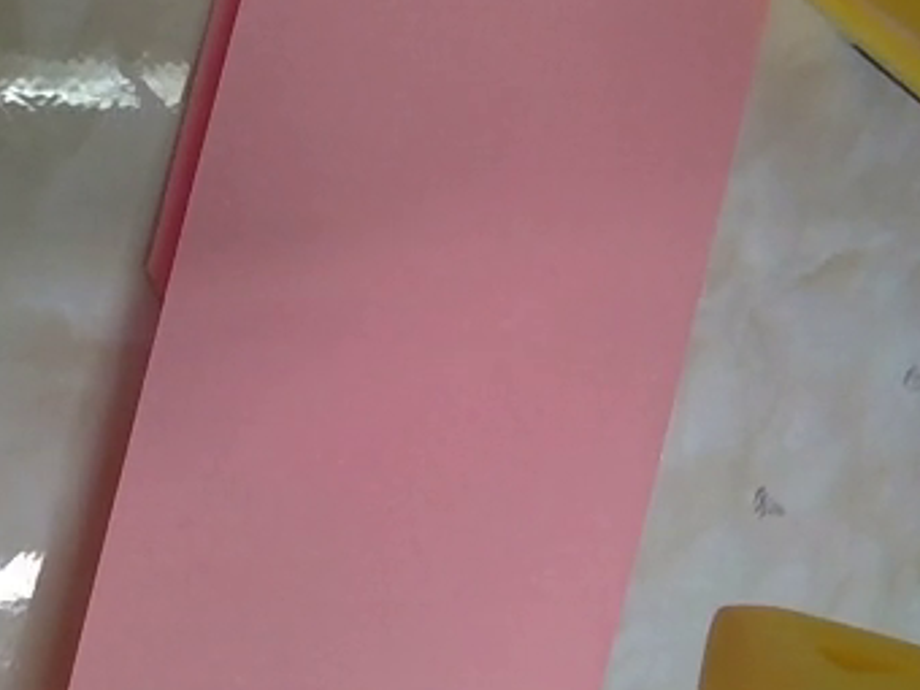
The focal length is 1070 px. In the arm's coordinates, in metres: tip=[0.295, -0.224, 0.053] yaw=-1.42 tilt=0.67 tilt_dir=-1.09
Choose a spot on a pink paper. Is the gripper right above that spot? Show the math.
Pink paper: at (388, 472)
Spot straight below the gripper: (124, 487)
Offset right in the picture ≈ 0.038 m
Offset up in the picture ≈ -0.008 m
Picture right, in the arm's axes = (cos(yaw), sin(yaw)) = (cos(-1.42), sin(-1.42)) = (0.150, -0.989)
Picture up, in the arm's axes = (-sin(yaw), cos(yaw)) = (0.989, 0.150)
Move = offset right * picture right + offset up * picture up = 0.038 * (0.150, -0.989) + (-0.008) * (0.989, 0.150) = (-0.002, -0.039) m
Target = tip + move = (0.295, -0.224) + (-0.002, -0.039) = (0.293, -0.263) m
Distance to move = sqrt((-0.002)^2 + (-0.039)^2) = 0.039 m
Lined up (within 0.02 m)? 0.039 >= 0.02, so no
